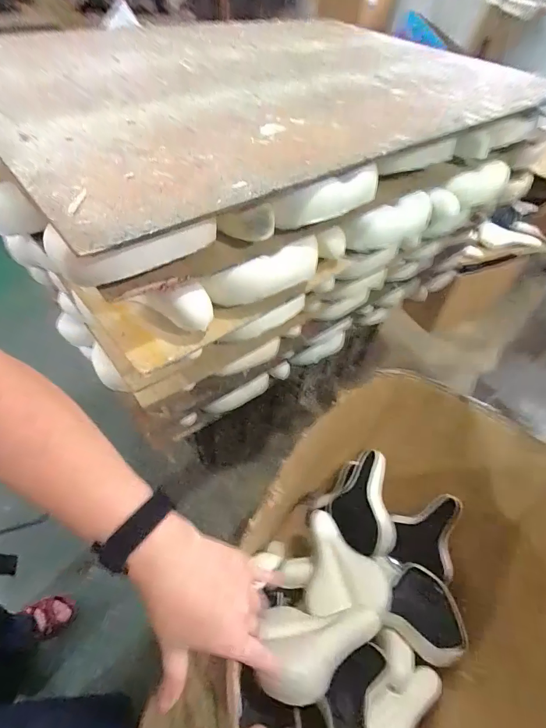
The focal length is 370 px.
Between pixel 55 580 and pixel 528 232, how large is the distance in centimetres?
210.2

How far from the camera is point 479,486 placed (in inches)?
34.84

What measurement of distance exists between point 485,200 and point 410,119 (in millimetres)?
260

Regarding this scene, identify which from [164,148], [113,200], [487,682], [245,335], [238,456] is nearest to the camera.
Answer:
[113,200]

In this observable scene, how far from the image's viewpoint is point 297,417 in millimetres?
1358

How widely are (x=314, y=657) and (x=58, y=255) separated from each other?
0.774 m

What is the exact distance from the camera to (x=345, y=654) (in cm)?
67.9

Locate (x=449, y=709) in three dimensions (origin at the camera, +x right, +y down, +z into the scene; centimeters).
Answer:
(32.6, 64.0, 68.6)

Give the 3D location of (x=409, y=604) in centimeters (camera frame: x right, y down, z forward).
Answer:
(31.2, 54.9, 84.7)

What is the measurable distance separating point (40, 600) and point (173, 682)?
3.003 feet

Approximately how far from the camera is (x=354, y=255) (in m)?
0.638

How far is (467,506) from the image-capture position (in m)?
0.899

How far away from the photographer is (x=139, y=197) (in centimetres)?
39.6

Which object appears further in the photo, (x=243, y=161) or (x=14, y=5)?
(x=14, y=5)

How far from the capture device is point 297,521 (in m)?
1.076

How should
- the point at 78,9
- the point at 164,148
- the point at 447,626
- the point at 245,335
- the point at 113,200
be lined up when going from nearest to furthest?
the point at 113,200
the point at 164,148
the point at 245,335
the point at 447,626
the point at 78,9

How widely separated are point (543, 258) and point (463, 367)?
572 mm

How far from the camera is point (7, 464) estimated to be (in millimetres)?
297

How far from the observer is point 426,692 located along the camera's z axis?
74.2 centimetres

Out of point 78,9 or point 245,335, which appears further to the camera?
point 78,9

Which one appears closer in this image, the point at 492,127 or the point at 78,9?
the point at 492,127

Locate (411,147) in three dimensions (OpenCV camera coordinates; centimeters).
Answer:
(21.3, -33.5, 57.1)

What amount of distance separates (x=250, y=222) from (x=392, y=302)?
2.084ft
